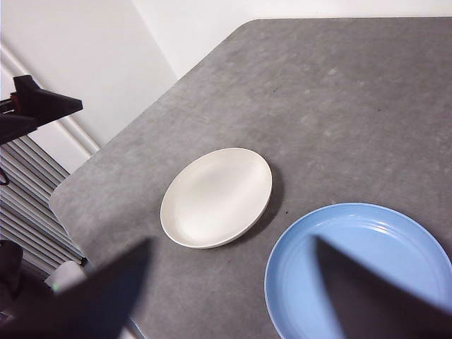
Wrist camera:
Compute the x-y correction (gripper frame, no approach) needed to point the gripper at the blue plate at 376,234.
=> 18 centimetres right; 15 centimetres down
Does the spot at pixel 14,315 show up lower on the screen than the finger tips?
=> yes
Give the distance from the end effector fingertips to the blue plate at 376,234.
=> approximately 33 centimetres
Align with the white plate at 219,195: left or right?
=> left
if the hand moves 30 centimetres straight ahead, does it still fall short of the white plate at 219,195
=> yes
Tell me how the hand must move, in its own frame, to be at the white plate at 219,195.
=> 2 centimetres left; 17 centimetres down; 38 centimetres forward
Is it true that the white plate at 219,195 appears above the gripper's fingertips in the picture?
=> yes
